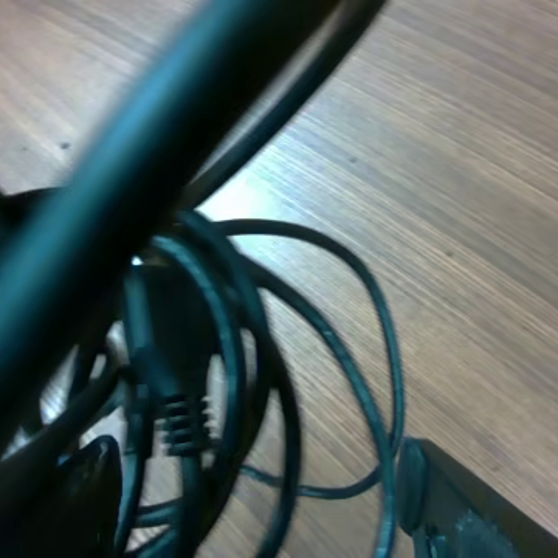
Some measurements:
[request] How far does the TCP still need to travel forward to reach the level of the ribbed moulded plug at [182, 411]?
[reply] 1.1 centimeters
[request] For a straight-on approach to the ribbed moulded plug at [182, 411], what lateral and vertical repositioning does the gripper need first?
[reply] left 1.7 centimeters, up 0.3 centimeters
